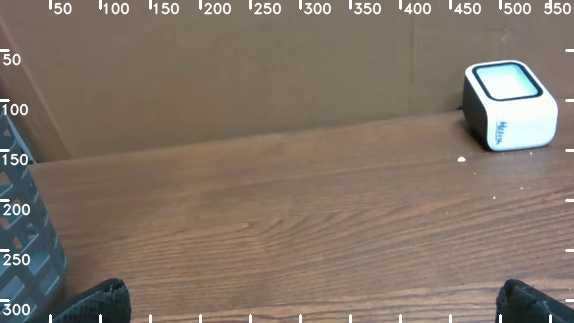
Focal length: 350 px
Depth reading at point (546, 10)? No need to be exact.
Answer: Point (546, 10) sits about 21 inches away.
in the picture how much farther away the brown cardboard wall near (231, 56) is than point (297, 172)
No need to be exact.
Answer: Depth difference is 4 inches.
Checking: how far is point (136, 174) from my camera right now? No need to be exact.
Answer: Maybe 23 inches.
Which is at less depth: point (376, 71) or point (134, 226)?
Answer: Point (134, 226).
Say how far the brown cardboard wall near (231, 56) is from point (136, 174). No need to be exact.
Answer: Approximately 10 inches.
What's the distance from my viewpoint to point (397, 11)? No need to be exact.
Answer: Around 21 inches.
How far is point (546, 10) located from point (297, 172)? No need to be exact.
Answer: Around 18 inches, point to point.
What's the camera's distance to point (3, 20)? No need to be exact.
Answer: About 24 inches.
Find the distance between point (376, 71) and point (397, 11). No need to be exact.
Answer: My estimate is 4 inches.
